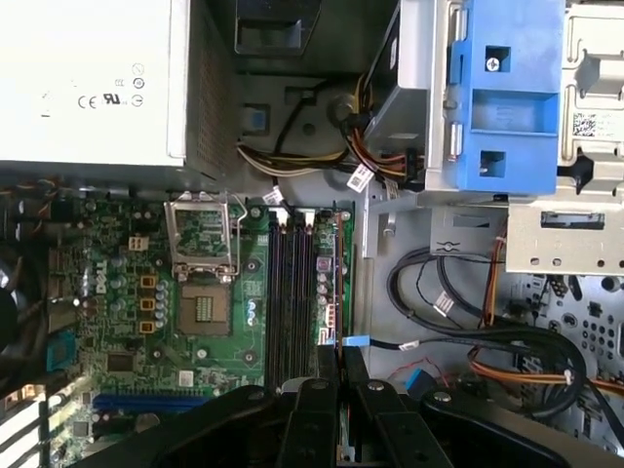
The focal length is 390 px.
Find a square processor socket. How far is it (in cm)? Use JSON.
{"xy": [205, 316], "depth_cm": 31.1}
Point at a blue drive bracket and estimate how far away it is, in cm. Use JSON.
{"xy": [505, 62], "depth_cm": 16.0}
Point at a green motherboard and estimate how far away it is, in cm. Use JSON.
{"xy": [161, 331], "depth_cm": 31.1}
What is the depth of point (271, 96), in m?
0.316
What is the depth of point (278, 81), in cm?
31.6
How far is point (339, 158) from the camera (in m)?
0.305
